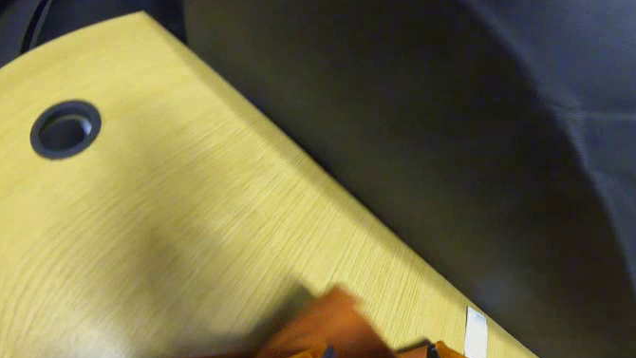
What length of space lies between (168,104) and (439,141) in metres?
0.18

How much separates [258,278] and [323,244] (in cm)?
5.3

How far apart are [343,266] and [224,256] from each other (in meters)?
0.08

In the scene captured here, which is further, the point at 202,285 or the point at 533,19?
the point at 202,285

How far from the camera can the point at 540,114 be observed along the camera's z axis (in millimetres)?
97

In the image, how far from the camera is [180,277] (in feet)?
0.46

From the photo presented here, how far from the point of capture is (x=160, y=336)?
4.66 inches

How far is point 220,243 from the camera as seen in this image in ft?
0.54

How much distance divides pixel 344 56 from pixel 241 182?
10.5cm

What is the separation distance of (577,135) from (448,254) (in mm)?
150

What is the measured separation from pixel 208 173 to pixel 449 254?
0.603 ft

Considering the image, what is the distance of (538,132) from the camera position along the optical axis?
0.10m

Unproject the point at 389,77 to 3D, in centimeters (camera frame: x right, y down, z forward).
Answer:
(3.1, -5.6, 13.5)

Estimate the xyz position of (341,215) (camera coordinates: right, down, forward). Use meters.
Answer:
(0.017, 0.029, 0.217)

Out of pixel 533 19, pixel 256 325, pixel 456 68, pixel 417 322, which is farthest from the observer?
pixel 417 322

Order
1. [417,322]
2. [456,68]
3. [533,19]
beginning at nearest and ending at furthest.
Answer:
[533,19] → [456,68] → [417,322]

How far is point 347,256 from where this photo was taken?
0.20m

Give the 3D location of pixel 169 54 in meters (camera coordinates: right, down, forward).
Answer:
(-0.131, -0.122, 0.214)

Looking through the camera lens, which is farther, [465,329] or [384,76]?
[465,329]

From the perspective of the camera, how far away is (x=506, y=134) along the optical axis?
4.54 inches

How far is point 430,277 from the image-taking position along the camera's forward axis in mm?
229

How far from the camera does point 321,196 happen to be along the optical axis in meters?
0.22

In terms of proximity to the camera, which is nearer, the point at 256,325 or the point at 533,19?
the point at 533,19
